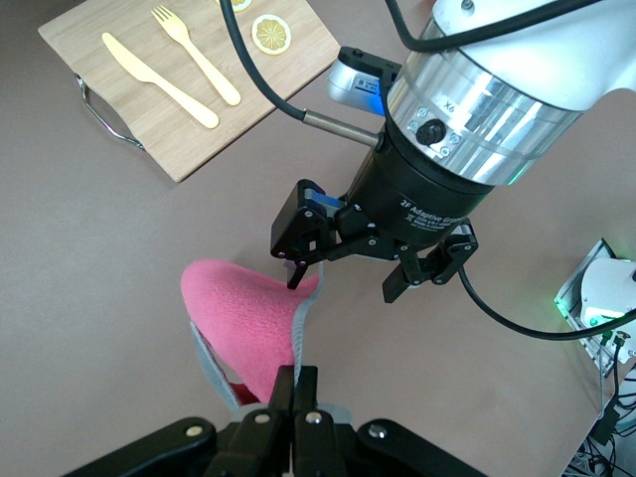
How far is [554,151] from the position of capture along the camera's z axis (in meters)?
0.79

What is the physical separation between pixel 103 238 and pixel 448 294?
55.0cm

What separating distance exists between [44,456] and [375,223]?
503 millimetres

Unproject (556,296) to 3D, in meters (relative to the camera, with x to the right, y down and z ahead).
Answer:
(0.479, 0.109, 0.776)

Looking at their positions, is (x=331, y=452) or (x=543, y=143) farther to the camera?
(x=543, y=143)

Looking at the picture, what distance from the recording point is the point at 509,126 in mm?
197

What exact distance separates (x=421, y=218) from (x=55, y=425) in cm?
51.2

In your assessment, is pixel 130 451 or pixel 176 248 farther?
pixel 176 248

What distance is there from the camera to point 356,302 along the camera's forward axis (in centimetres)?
62.0

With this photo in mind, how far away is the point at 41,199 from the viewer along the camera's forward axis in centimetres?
47.8

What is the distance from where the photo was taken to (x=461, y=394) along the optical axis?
683 mm

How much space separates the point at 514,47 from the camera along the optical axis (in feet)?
0.57

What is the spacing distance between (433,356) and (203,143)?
509 mm

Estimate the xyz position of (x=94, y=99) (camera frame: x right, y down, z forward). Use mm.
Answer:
(-297, -188, 502)

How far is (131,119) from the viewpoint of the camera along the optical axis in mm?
509

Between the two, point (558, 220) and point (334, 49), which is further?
point (558, 220)

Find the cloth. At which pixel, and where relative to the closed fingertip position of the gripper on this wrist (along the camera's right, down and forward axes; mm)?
[248, 323], offset (-24, -24, 19)

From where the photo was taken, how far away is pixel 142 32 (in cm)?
51.7
